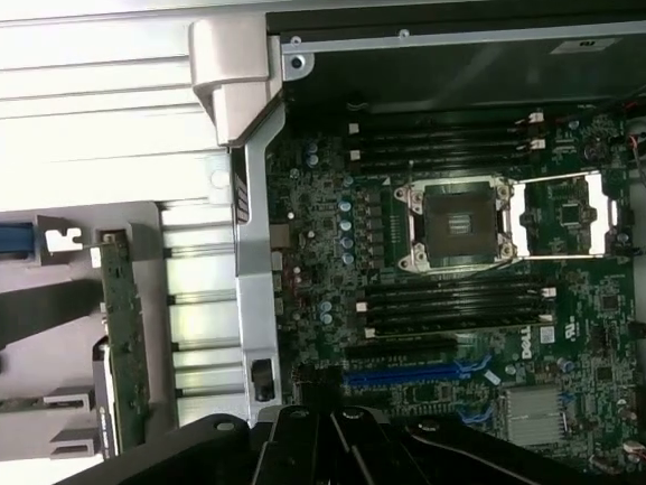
Prompt: Suppose the black memory strips at <455, 307> gets packed so it sits right over the gpu at <122, 345>. In the photo, does the black memory strips at <455, 307> move right or left?
Response: left

Prompt: If I crop a thin strip at a time from the left side, which of the black memory strips at <455, 307> or the gpu at <122, 345> stays in the picture longer?
Response: the black memory strips

